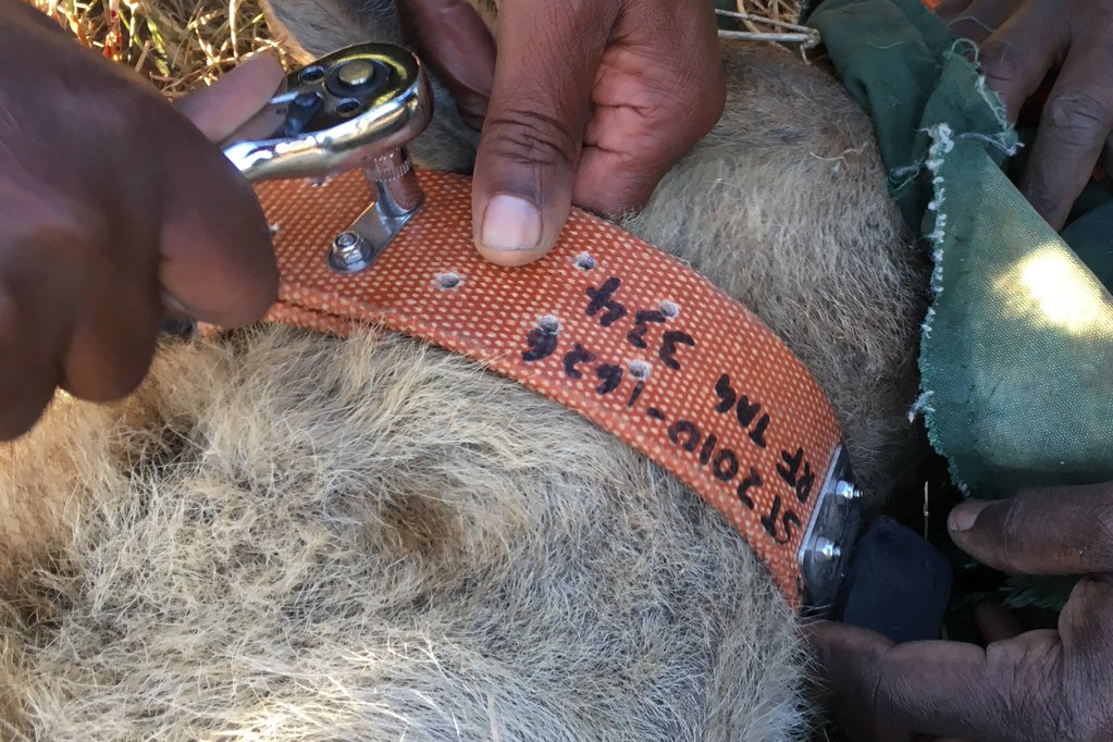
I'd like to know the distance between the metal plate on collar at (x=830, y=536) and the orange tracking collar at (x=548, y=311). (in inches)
4.0 in

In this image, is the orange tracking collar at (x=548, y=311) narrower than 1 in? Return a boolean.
false

